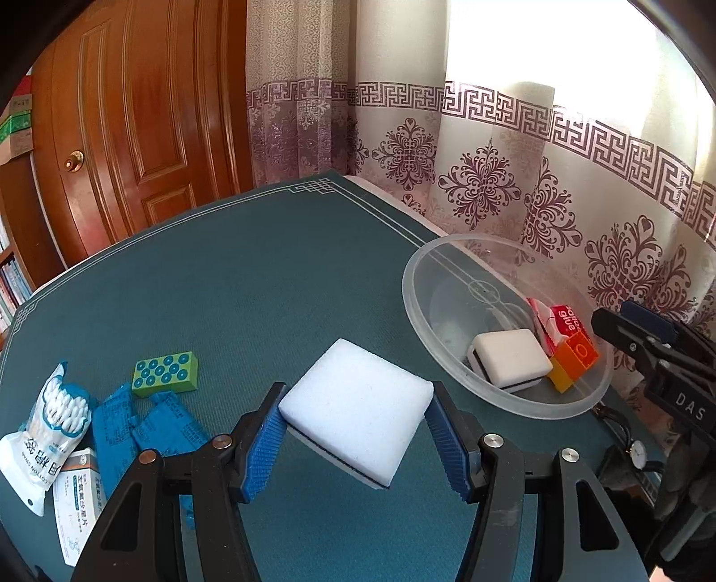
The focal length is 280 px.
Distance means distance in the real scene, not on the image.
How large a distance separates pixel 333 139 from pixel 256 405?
1.835 feet

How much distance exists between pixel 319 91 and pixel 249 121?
0.236 meters

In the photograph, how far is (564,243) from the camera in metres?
0.253

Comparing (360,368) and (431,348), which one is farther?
(431,348)

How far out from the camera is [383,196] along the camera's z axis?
0.440 m

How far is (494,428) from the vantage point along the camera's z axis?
17.4cm

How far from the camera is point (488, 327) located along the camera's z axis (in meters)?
0.241

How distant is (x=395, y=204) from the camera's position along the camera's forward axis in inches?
16.54

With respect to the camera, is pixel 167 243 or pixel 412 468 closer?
pixel 412 468

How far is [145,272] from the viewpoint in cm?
28.2

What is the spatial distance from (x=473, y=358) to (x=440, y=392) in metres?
0.114

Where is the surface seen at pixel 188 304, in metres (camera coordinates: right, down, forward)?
(-0.179, -0.010, 0.247)

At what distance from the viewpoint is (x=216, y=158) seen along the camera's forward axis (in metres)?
0.732

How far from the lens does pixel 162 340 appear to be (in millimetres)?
213

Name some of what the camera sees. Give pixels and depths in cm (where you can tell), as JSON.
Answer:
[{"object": "clear plastic bowl", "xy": [430, 331]}, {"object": "white sponge", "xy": [358, 405], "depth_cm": 10.1}]

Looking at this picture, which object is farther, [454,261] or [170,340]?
[454,261]

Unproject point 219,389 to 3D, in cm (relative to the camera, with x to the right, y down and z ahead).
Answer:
(-10.9, 5.8, 18.8)

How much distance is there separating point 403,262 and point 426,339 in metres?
0.140
